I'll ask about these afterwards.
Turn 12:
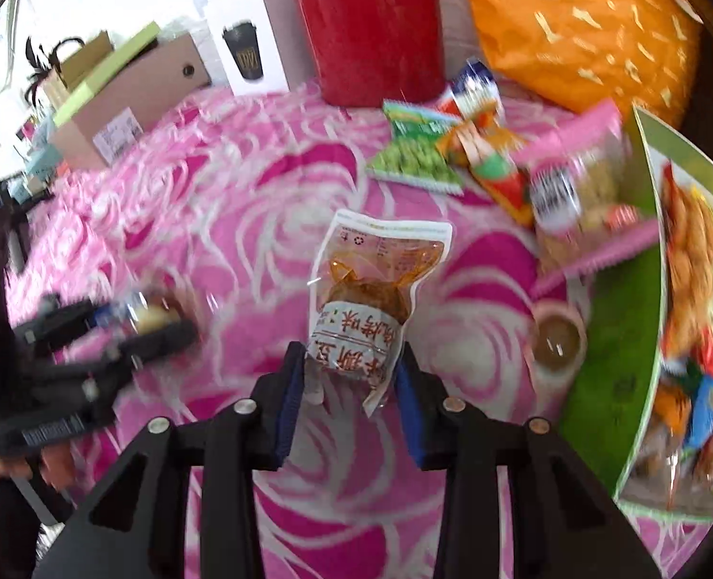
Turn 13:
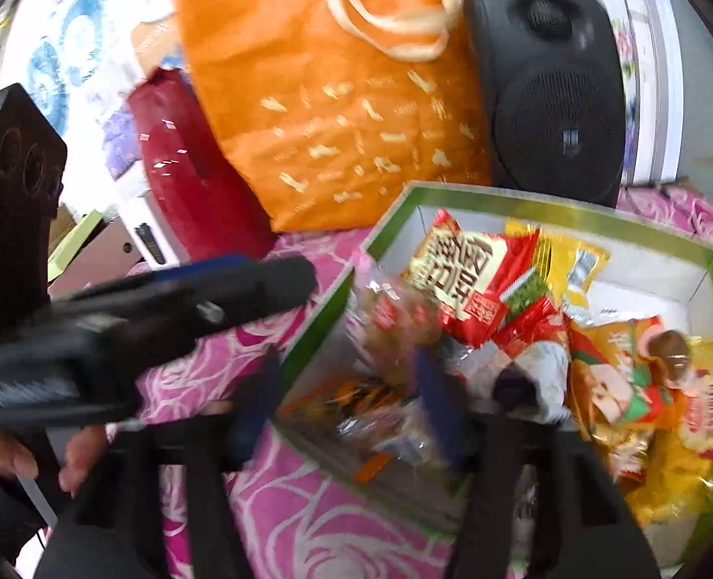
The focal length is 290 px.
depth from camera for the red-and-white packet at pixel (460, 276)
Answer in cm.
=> 16.2 centimetres
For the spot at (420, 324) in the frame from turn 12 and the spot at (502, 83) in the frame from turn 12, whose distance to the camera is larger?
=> the spot at (502, 83) in the frame from turn 12
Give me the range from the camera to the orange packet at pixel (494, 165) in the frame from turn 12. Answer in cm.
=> 14.3 centimetres
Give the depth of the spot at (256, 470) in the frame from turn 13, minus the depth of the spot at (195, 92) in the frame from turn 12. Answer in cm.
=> -18.7 centimetres
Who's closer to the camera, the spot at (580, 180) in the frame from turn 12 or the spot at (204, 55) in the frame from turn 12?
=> the spot at (580, 180) in the frame from turn 12
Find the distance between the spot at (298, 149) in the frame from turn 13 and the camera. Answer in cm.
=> 26.2 centimetres
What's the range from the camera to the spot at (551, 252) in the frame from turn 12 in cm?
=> 11.8 centimetres
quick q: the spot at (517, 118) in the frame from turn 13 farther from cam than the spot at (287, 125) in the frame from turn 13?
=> no
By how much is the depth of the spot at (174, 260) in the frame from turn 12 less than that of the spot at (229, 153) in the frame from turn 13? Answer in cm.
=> 8.1 centimetres
